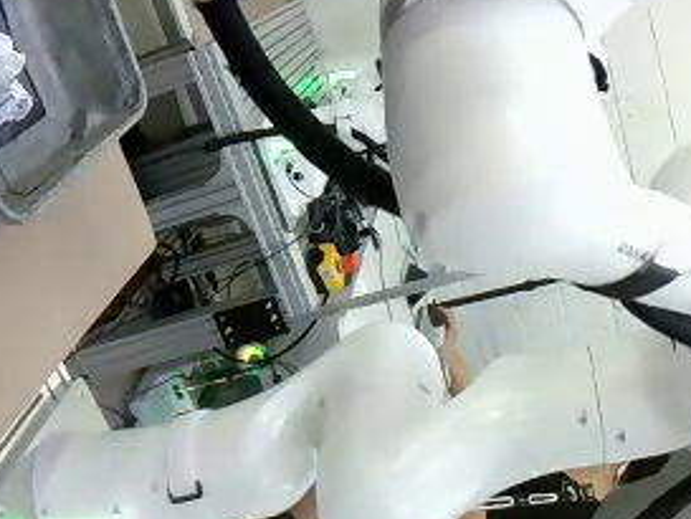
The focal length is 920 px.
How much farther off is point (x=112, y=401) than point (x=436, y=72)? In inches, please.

around 82.2 inches

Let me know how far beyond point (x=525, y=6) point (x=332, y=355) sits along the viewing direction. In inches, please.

around 18.0 inches

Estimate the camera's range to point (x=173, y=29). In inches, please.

around 67.8 inches

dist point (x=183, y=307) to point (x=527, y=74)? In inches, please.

around 76.6 inches

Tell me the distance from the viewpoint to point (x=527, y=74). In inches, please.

around 14.4 inches

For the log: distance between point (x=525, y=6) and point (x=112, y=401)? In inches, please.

around 89.2 inches

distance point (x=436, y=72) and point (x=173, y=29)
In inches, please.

around 57.0 inches

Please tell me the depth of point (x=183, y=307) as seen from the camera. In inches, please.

around 88.3 inches

